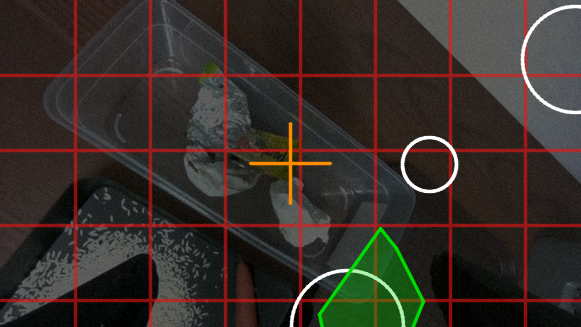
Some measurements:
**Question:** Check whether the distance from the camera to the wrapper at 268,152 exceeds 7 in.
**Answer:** Yes

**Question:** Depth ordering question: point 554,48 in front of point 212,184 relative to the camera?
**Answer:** No

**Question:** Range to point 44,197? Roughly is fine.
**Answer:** About 11 in

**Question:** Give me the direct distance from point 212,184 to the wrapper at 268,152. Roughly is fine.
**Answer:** About 3 in

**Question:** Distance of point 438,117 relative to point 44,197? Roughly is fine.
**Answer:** About 20 in

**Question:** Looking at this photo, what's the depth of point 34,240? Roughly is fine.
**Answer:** About 10 in

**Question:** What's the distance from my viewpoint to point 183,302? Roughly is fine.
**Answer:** About 12 in

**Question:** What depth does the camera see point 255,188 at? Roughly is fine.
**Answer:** About 14 in

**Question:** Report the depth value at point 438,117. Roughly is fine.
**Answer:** About 18 in

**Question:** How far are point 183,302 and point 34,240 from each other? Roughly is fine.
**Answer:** About 6 in

